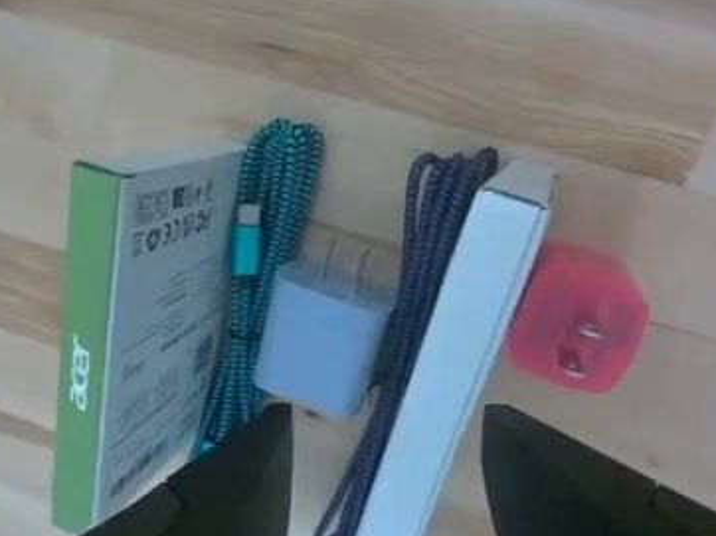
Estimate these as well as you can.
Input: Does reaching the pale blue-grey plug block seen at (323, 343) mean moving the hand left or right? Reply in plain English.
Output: The answer is left.
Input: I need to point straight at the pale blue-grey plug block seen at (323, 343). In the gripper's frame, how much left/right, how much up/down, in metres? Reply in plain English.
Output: Move 0.012 meters to the left and 0.030 meters down.
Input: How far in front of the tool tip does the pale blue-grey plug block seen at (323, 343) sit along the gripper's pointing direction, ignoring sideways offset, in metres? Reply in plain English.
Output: Around 0.107 meters to go.
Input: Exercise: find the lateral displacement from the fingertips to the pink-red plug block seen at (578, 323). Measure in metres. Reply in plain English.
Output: It's 0.061 meters to the right.
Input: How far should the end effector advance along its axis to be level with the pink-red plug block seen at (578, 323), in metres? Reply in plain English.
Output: 0.074 meters more.
